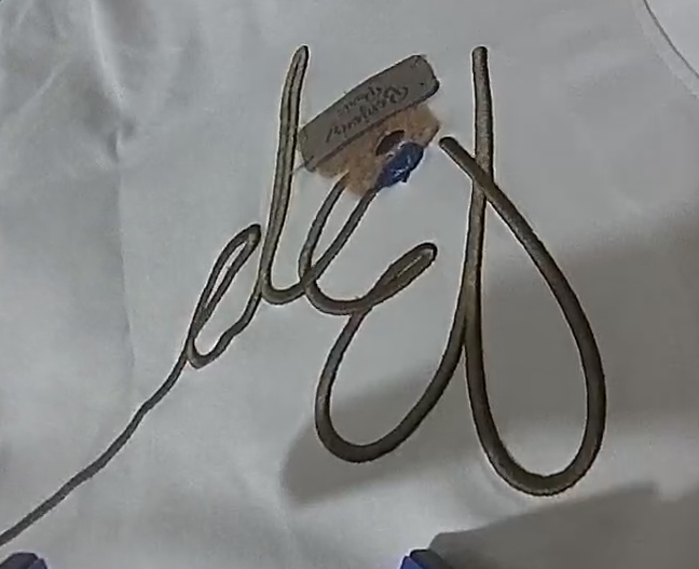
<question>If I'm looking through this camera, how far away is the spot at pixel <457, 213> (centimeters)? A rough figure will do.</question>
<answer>roughly 20 centimeters</answer>
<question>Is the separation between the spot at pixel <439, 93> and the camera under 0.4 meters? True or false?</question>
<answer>true</answer>
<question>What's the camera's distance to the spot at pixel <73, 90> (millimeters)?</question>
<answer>roughly 361 millimeters</answer>
